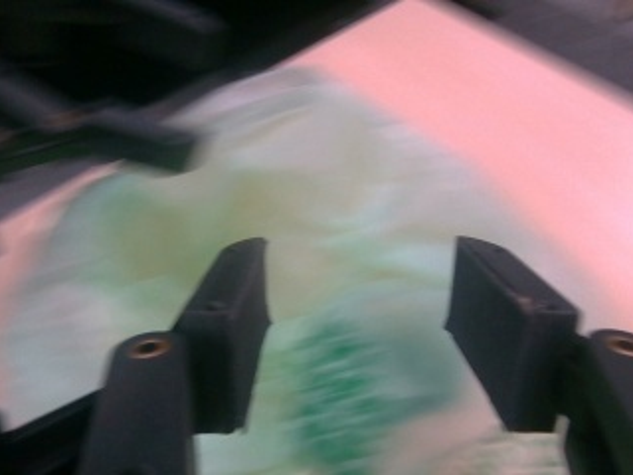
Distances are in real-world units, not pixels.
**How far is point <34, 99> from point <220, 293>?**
4 inches.

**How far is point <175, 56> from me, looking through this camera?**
8 inches.

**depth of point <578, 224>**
13 inches.

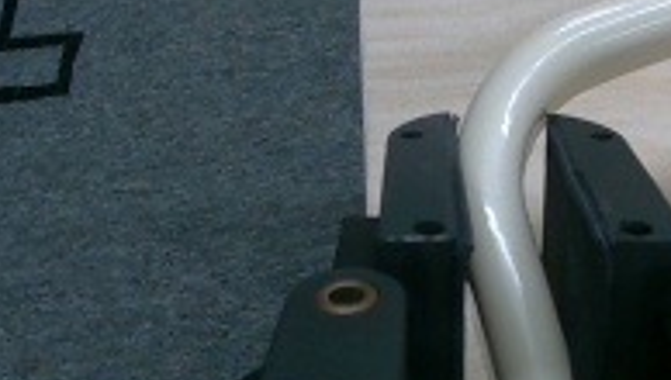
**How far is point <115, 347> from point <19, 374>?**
4 inches.

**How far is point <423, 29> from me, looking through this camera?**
7 inches.

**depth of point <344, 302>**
3 inches.

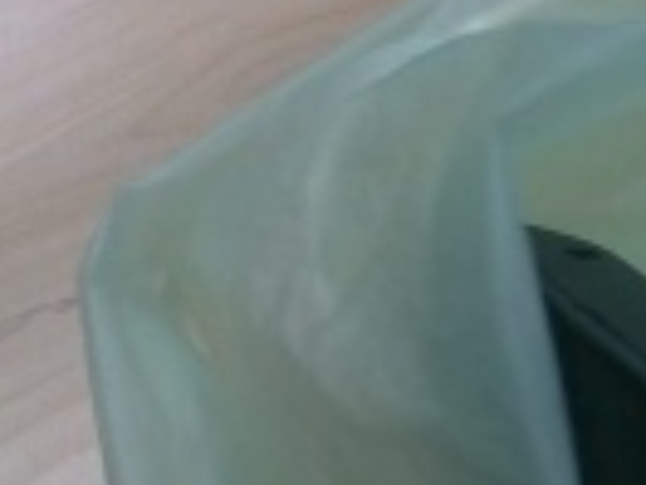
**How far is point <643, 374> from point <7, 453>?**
8 inches.

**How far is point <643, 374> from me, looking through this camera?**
3 inches.

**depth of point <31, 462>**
9 inches.

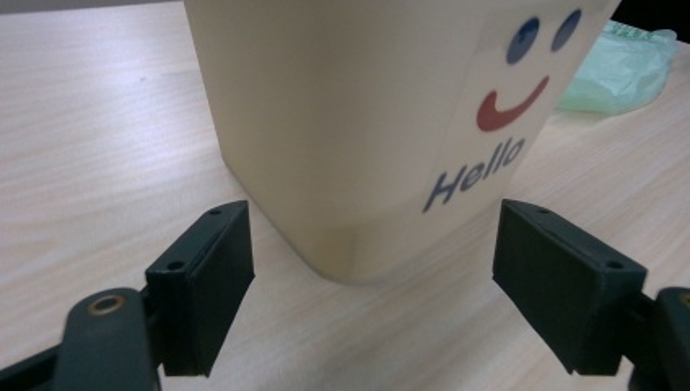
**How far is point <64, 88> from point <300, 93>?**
11 inches.

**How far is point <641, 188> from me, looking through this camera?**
9 inches.

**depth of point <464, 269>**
7 inches.

